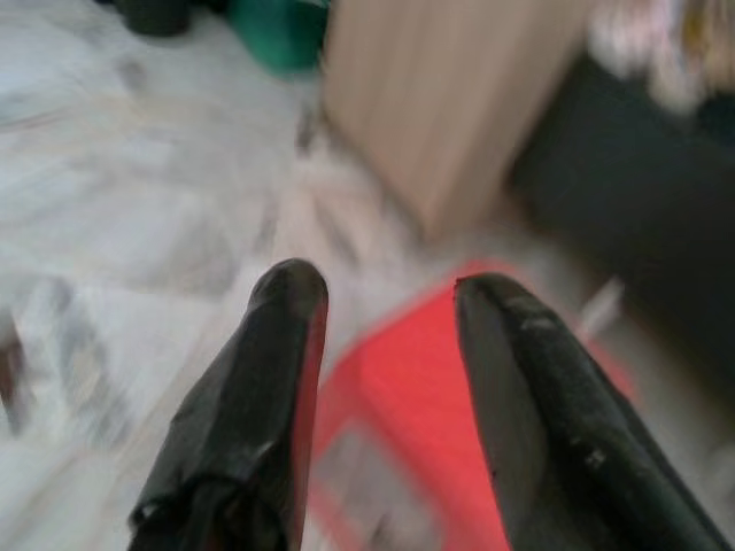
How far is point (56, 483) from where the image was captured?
716 millimetres

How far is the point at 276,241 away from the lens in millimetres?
1113

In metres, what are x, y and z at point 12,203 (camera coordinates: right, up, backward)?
(-0.770, 0.146, -1.005)

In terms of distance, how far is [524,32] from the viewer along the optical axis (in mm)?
784

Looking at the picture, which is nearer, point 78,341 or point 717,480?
point 78,341

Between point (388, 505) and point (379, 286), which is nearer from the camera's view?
point (388, 505)

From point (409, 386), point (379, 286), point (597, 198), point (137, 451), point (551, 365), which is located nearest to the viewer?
point (551, 365)

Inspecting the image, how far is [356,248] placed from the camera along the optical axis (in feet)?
3.818

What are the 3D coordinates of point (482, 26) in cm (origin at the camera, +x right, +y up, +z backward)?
(20.9, 44.2, -83.8)

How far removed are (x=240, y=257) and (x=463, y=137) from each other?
1.811 feet

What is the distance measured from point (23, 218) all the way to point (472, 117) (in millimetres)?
963

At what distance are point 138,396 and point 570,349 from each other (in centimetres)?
89.8

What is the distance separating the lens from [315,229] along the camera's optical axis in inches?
46.03

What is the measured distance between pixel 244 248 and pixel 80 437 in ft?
1.607

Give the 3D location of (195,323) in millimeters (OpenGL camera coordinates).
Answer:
(-344, -105, -932)

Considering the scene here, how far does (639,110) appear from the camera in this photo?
82.5 cm

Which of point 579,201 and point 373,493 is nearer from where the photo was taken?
point 373,493

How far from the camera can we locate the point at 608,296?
107.2cm

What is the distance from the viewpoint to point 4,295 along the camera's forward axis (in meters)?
0.877

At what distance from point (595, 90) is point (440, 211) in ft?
1.292

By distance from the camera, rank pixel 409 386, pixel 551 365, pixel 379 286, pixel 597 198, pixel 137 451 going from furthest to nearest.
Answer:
1. pixel 379 286
2. pixel 597 198
3. pixel 137 451
4. pixel 409 386
5. pixel 551 365

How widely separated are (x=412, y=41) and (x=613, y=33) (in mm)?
384

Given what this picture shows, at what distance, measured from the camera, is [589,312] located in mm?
1135
